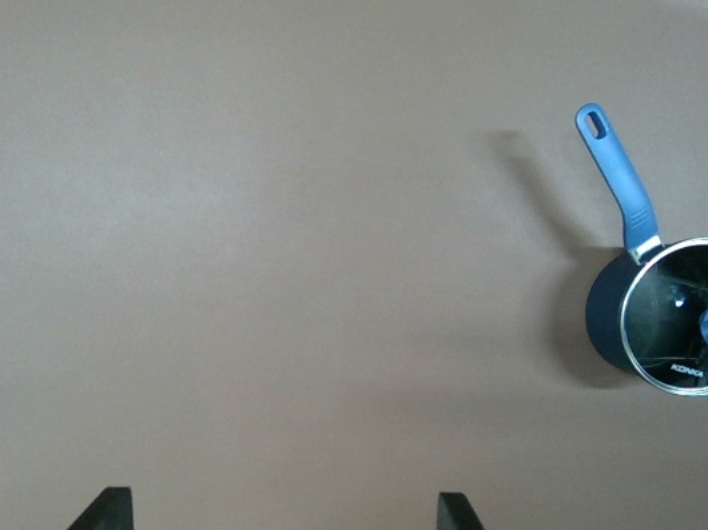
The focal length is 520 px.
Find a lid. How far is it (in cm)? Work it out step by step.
Pixel: (683, 287)
Opposite edges: (681, 243), (681, 393)
Size in the image = 393 - 243 = 150 px
Real size ≈ 16.6 cm
Depth = focal length * real size / size in the image = 520 * 16.6 / 150 = 57.5 cm
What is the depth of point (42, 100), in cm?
60.4
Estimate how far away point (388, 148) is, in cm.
61.2
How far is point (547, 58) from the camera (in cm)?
60.0
